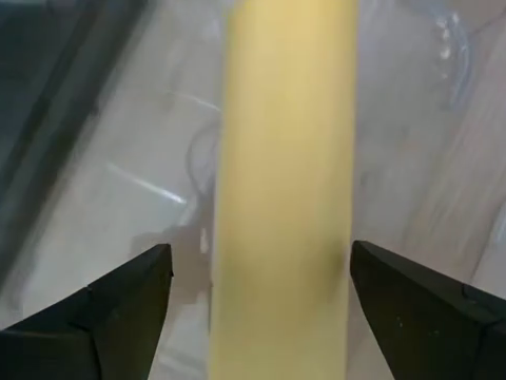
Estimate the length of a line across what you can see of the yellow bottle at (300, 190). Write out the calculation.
Actual size ≈ 5.1 cm
Endpoints: (217, 187), (352, 192)
Apparent size = √((352 - 217)² + (192 - 187)²) = 135 px
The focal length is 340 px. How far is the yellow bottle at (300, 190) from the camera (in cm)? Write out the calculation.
Depth = focal length × actual size / apparent size = 340 × 5.1 / 135 = 12.8 cm
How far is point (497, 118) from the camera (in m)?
0.149
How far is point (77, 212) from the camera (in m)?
0.150
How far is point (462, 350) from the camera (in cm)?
6.2
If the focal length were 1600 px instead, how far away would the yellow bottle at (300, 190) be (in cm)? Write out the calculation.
Depth = focal length × actual size / apparent size = 1600 × 5.1 / 135 = 60.4 cm
